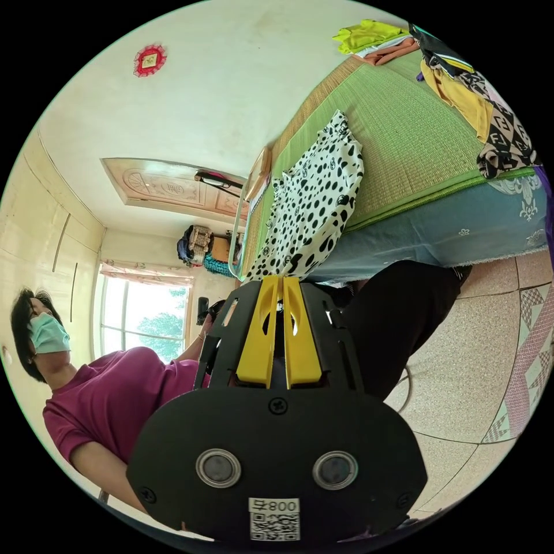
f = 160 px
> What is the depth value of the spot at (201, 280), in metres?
approx. 3.043 metres
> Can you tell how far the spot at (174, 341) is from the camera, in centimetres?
approx. 289.5 centimetres
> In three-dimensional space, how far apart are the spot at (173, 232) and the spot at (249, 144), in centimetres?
approx. 235.8 centimetres
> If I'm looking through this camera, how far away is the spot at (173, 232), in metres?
approx. 2.613 metres
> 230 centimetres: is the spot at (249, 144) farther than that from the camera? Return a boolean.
false
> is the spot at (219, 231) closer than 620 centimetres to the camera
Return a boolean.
true
